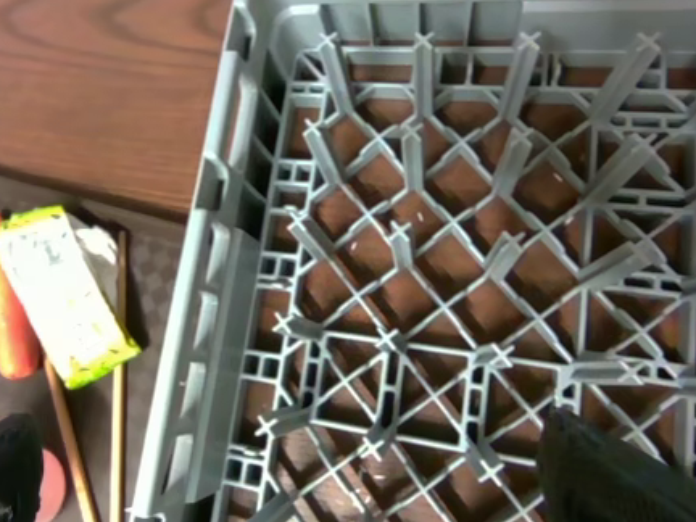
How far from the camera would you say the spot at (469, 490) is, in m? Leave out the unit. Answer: 0.311
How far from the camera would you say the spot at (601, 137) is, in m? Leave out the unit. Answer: 0.339
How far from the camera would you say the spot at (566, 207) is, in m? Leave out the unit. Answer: 0.335
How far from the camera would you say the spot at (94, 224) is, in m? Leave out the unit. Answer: 0.377
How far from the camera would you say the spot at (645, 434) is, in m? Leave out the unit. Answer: 0.300
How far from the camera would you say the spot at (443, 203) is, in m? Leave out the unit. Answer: 0.346
